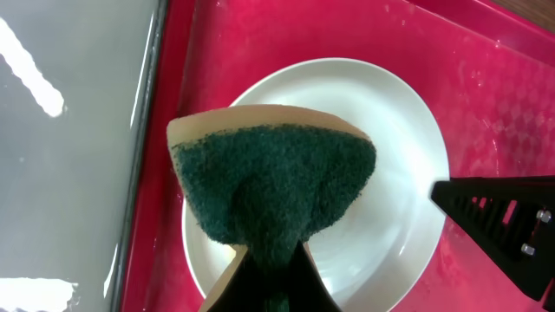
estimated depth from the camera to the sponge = 0.073 m
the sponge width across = 0.046 m
